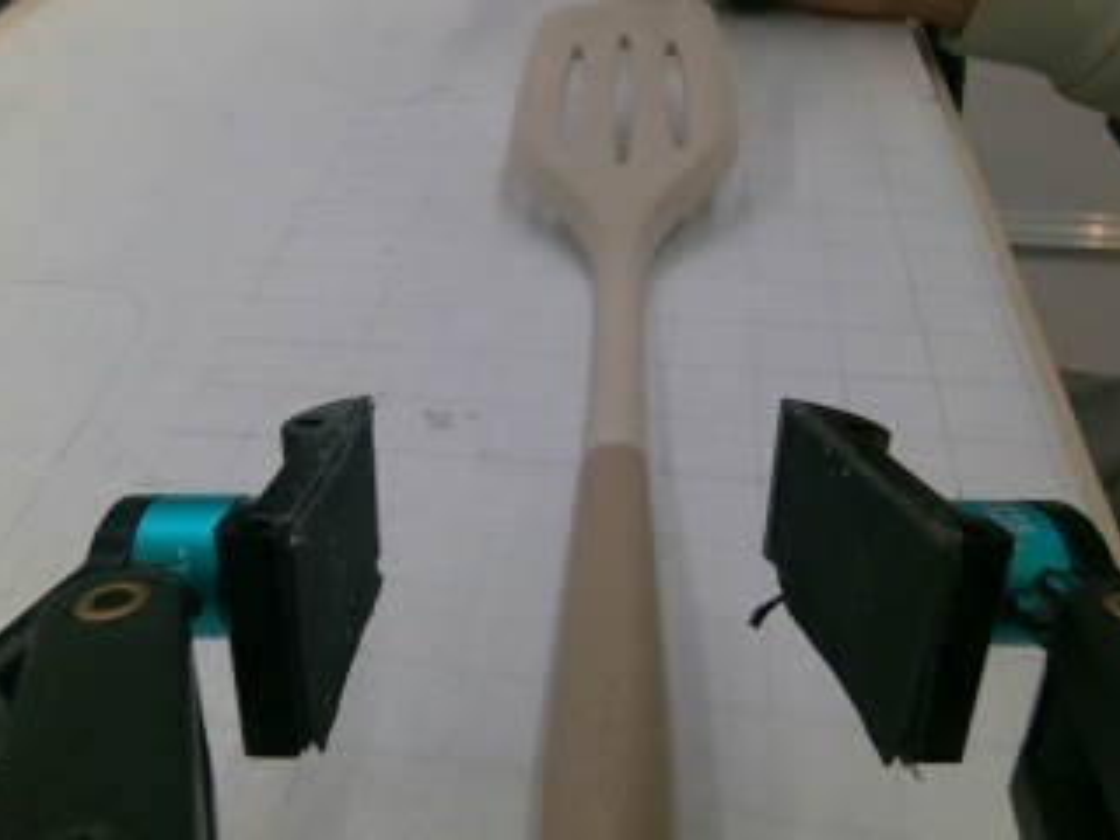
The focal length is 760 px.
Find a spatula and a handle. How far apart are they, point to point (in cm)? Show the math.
Spatula: pixel (628, 103), depth: about 28.8 cm
Handle: pixel (607, 750), depth: about 14.0 cm
Offset across the image: about 18.4 cm
Depth offset = 28.8 - 14.0 = 14.8 cm
Total distance = sqrt(offset across the image^2 + depth offset^2) = sqrt(18.4^2 + 14.8^2) = 23.6 cm
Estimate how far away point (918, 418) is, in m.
0.20
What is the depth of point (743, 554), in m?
0.18
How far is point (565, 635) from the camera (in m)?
0.16
